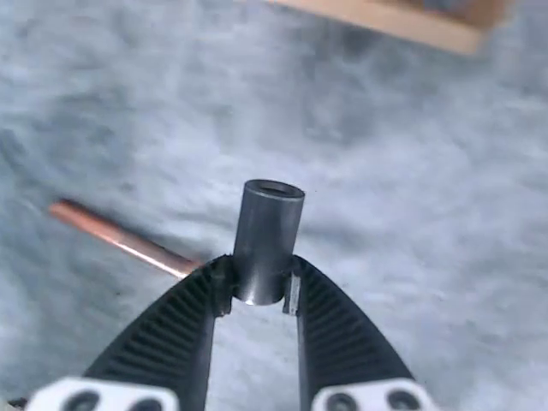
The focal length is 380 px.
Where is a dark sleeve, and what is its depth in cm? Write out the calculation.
Position in the image: (267, 226)
Edge pixels: (255, 304), (276, 181)
Size in pixels = sqrt((276 - 255)**2 + (304 - 181)**2) = 125 px
Actual size ~ 3.8 cm
Distance from the camera = focal length * actual size / size in pixels = 380 * 3.8 / 125 = 11.6 cm
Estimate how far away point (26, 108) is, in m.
0.165
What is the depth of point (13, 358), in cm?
23.5
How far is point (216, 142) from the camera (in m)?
0.178
